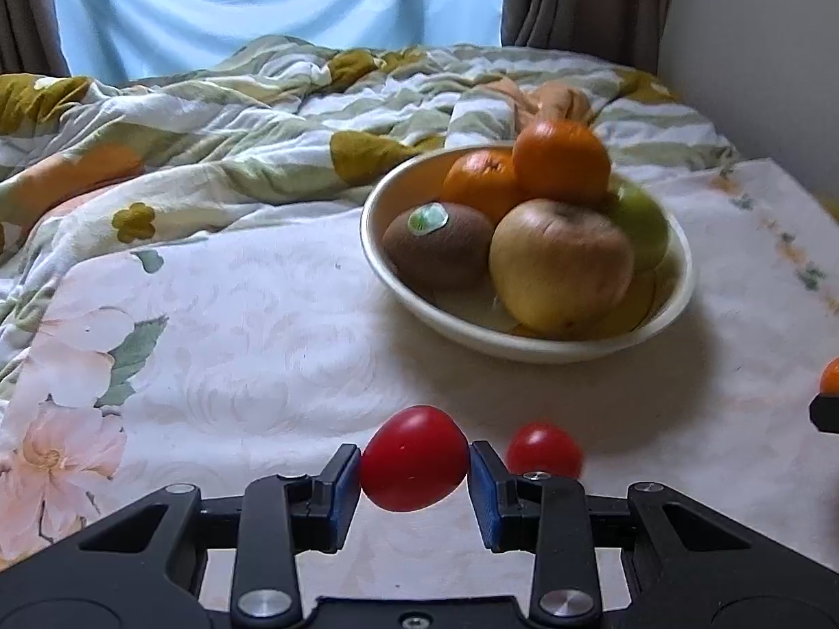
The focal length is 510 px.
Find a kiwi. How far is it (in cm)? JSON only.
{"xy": [435, 245], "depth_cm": 25.6}
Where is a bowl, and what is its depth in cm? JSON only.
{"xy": [668, 283], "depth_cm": 26.7}
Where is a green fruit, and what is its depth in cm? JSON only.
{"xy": [630, 206], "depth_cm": 26.0}
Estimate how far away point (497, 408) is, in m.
0.24
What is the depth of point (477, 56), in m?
1.07
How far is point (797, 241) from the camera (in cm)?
33.4
